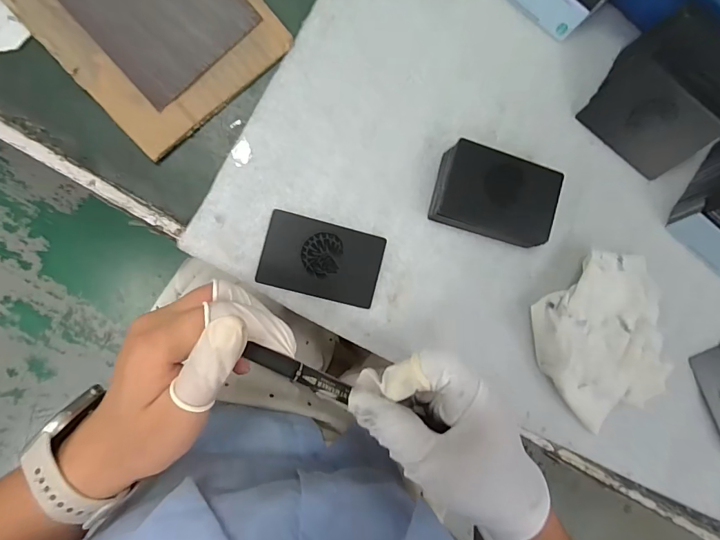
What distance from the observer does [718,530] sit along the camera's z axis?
0.360m

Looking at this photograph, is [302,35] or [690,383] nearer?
[302,35]

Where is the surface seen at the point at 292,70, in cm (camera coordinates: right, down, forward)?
(-4.9, -14.3, 27.3)

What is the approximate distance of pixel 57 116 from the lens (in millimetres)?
246

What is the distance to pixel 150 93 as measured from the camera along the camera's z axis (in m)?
0.249

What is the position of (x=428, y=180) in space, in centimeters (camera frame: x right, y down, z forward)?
(5.1, -6.8, 29.8)

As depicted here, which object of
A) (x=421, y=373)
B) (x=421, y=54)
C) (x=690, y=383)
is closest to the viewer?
(x=421, y=373)

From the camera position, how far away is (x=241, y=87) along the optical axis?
26.7 cm

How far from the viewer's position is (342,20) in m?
0.275

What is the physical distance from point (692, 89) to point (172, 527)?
419 mm

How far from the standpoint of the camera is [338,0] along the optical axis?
0.903 feet

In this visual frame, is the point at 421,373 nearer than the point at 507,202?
Yes

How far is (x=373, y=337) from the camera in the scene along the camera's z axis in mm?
295

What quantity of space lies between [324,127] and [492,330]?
197 mm

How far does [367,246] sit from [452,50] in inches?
6.39

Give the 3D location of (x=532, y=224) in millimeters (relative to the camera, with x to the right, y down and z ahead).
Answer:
(125, -34, 296)

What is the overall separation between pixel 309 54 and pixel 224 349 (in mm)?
216

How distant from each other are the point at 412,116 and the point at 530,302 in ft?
0.549

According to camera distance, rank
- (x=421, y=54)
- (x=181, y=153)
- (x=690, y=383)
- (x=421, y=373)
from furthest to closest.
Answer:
(x=690, y=383), (x=421, y=54), (x=181, y=153), (x=421, y=373)

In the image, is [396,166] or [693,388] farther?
[693,388]

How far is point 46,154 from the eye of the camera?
0.810ft

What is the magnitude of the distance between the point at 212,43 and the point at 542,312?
30.4 cm

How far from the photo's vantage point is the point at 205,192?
267 mm
